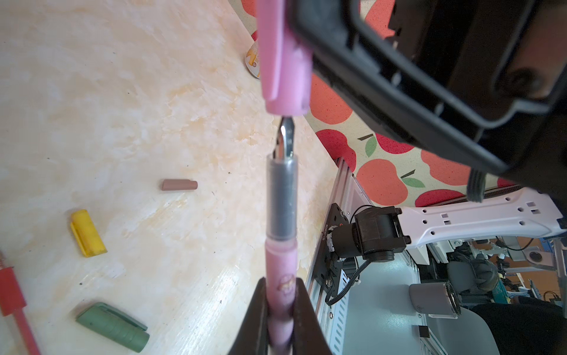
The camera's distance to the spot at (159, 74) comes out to 11.5 in.
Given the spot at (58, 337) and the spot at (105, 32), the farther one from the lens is the spot at (105, 32).
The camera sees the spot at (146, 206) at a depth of 8.8 in.
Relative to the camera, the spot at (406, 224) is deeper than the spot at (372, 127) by 9.9 in.
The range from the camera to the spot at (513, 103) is 2.1 in.
